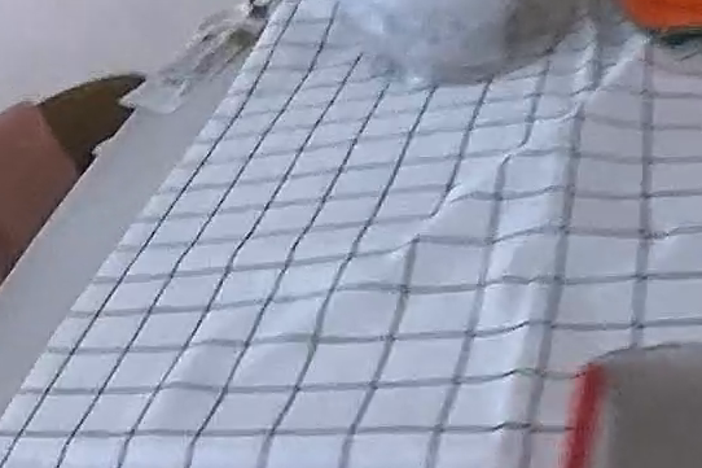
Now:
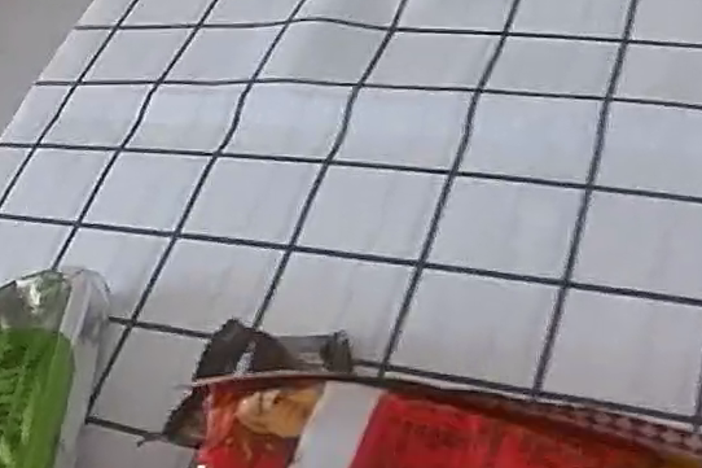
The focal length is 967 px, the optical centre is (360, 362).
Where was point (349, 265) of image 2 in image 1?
out of view
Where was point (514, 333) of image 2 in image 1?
out of view
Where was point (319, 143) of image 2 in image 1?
out of view
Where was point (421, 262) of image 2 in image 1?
out of view
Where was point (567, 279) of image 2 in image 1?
out of view
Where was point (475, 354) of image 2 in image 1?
out of view
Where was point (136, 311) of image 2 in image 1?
out of view
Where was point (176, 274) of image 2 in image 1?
out of view
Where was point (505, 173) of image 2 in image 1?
out of view
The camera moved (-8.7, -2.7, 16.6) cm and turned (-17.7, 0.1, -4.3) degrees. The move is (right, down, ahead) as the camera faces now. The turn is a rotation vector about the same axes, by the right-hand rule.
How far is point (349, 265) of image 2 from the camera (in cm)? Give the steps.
In image 1: out of view, so can't triangulate
Estimated depth ~ 31.6 cm
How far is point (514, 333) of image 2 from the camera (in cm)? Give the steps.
In image 1: out of view, so can't triangulate
Estimated depth ~ 28.6 cm
